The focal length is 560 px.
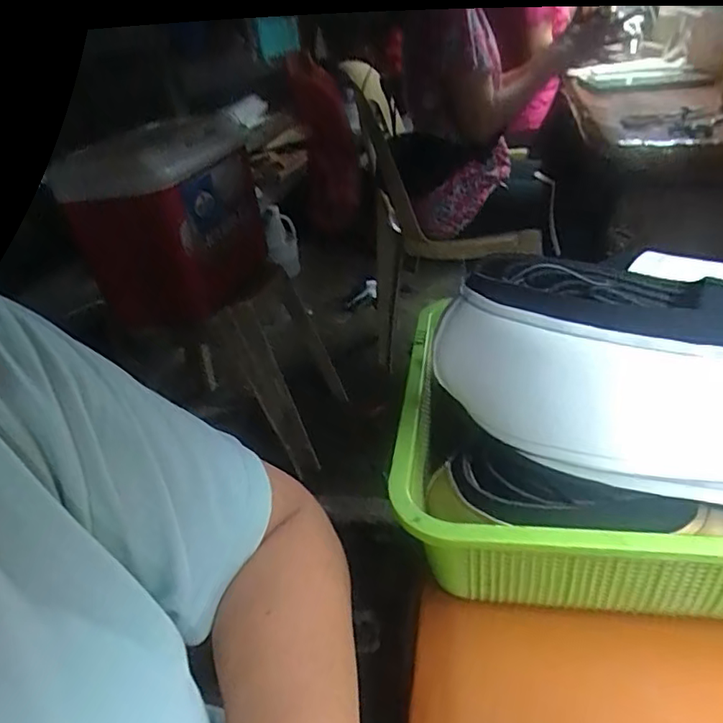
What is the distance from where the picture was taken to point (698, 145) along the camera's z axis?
93.4 centimetres

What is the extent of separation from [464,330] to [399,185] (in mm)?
1023

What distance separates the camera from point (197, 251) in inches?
40.10

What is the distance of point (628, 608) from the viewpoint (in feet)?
1.157

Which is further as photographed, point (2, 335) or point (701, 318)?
point (701, 318)

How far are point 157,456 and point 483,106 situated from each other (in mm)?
1345

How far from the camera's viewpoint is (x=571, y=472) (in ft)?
1.056

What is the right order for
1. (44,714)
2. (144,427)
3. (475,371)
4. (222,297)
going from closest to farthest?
(44,714) < (144,427) < (475,371) < (222,297)

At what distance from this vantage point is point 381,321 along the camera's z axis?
4.969 ft

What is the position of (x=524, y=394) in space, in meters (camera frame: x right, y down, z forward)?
(0.090, 0.018, 0.312)

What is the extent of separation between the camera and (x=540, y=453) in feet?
1.050

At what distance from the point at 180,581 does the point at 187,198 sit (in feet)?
2.783

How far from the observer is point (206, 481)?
300 millimetres

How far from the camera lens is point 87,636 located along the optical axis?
22.3cm

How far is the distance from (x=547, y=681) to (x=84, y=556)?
0.291 metres

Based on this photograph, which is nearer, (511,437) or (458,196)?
(511,437)

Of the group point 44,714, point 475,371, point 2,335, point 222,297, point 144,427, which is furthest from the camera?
point 222,297

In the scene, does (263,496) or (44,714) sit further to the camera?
(263,496)

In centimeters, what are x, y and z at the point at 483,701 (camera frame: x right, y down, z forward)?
(7.8, 21.6, 36.0)

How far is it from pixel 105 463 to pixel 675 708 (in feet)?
1.144

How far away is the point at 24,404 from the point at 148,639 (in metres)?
0.114

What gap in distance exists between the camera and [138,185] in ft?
3.075

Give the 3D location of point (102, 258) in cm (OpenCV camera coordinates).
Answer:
(-43.9, -17.5, 95.8)
